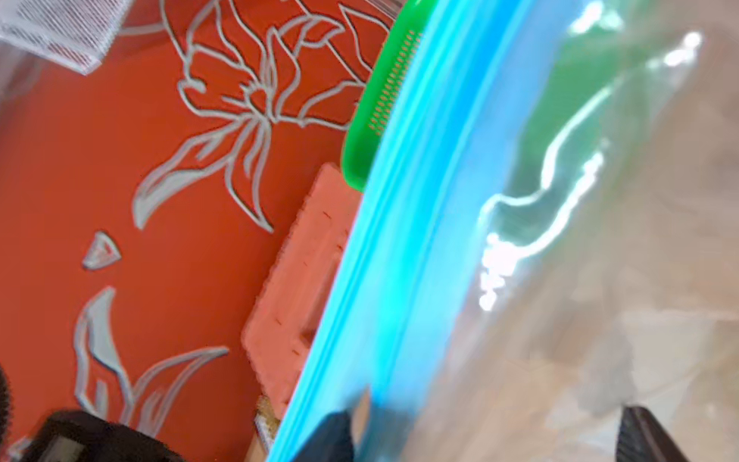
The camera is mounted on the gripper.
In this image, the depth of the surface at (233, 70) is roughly 78 cm.
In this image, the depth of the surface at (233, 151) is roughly 80 cm.
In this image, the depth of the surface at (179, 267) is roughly 79 cm.
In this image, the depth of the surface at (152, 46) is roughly 73 cm.
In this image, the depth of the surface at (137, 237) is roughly 76 cm.
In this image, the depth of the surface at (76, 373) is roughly 75 cm.
